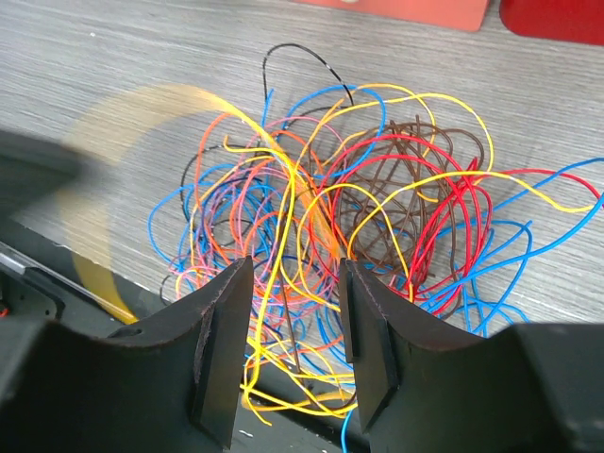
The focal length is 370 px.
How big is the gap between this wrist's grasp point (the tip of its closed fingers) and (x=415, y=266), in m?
0.131

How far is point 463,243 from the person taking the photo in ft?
0.841

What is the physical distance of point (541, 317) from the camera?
0.790 feet

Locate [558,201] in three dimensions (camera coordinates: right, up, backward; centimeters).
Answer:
(16.6, 1.6, -23.9)

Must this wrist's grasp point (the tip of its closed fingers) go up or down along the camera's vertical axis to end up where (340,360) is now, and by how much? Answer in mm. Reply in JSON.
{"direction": "down", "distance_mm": 83}

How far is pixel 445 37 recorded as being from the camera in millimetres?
263

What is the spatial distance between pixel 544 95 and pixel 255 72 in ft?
0.712

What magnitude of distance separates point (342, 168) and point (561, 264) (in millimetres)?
161

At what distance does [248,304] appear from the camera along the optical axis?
5.35 inches

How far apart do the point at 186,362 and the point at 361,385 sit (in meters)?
0.061

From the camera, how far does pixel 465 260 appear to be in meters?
0.256

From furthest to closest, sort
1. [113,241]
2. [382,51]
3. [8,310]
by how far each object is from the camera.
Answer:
[8,310], [113,241], [382,51]

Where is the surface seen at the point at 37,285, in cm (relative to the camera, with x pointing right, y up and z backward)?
(-28.4, -6.3, -39.1)

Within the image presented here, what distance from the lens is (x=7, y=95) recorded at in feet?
1.359

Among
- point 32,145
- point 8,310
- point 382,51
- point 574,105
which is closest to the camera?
point 32,145

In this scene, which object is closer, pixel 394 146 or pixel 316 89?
pixel 394 146

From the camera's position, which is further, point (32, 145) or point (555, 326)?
point (32, 145)

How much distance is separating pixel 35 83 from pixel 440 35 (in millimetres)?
415

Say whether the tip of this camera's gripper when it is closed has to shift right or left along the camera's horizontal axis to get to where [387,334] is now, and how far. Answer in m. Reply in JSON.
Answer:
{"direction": "right", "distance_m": 0.021}

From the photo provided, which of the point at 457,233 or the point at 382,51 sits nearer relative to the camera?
the point at 457,233

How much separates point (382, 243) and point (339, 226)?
0.034 metres

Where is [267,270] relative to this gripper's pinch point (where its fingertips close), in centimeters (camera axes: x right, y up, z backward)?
(-2.6, -1.8, -15.0)

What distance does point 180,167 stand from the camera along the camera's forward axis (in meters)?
0.335

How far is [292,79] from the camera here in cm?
30.2

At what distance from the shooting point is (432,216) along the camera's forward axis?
25.2 centimetres

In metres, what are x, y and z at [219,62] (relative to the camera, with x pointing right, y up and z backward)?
(-0.074, 0.144, -0.324)

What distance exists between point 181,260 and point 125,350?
0.988 feet
